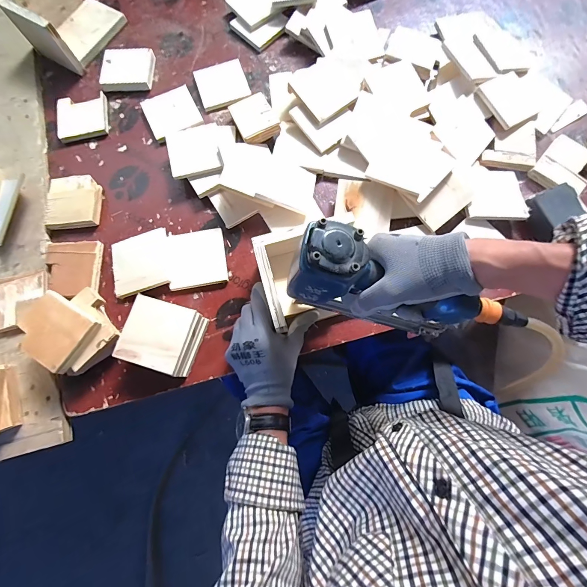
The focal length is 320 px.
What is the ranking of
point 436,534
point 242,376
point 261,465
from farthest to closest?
1. point 242,376
2. point 261,465
3. point 436,534

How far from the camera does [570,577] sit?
0.165 meters

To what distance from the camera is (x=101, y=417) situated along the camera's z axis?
104.4 cm

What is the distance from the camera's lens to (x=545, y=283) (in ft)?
0.848

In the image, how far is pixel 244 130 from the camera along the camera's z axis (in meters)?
0.537

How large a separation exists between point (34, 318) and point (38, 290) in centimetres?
7.1

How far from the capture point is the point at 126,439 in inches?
41.76

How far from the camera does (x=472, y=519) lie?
20.9cm

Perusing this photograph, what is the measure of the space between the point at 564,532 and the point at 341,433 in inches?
12.18

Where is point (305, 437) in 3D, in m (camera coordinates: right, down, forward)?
(0.020, 0.239, 0.528)

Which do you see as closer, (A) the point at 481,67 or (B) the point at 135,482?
(A) the point at 481,67

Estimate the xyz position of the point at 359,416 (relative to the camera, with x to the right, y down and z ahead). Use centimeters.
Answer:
(9.9, 18.5, 47.6)

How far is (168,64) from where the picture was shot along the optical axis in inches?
24.04

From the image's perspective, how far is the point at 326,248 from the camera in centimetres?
28.2

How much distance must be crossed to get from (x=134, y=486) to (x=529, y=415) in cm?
113.1

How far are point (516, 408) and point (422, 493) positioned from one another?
0.604m

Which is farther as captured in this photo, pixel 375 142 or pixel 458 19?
pixel 458 19

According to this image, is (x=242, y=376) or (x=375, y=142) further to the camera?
(x=375, y=142)

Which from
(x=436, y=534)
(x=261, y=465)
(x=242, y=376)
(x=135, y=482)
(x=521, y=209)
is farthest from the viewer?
(x=135, y=482)

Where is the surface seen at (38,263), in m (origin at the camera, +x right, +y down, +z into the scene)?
(-0.410, -0.048, 0.510)

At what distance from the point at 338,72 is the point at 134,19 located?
44.4cm

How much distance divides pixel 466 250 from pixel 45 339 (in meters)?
0.516

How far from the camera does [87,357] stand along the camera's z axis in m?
0.440
